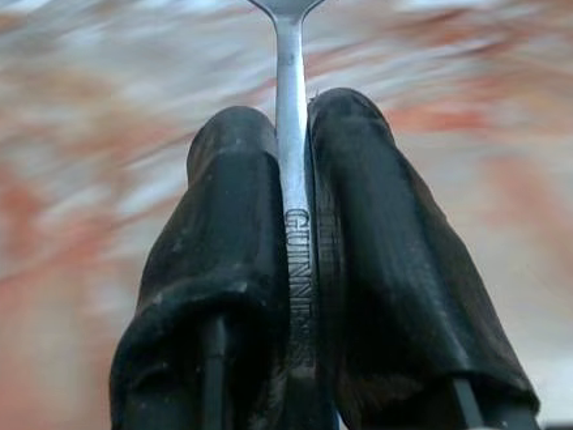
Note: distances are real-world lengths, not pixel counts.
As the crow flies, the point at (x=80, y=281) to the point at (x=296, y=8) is 0.170 m.
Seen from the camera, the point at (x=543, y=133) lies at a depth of 0.325 m.
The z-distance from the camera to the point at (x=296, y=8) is 0.118 m.
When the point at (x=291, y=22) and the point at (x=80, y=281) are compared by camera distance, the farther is the point at (x=80, y=281).
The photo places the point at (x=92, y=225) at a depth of 0.267 m.
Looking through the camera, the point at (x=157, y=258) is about 0.077 m away.
